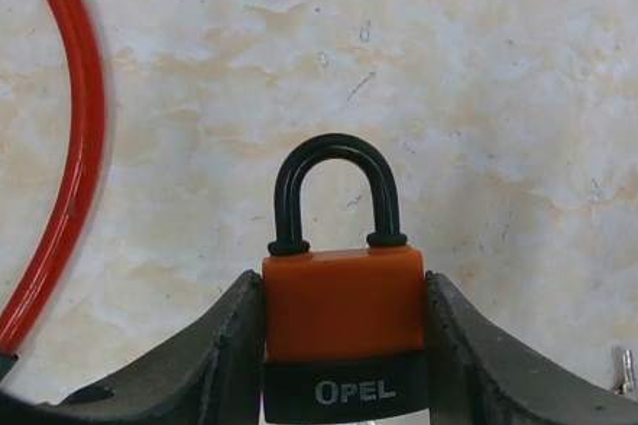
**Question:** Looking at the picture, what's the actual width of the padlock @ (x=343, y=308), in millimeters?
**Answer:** 39

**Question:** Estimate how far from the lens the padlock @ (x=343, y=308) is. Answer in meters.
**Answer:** 0.139

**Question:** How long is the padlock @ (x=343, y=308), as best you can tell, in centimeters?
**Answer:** 7.2

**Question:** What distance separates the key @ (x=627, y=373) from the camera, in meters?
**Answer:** 0.322

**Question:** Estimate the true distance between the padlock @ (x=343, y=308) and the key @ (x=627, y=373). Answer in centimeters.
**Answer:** 25.5

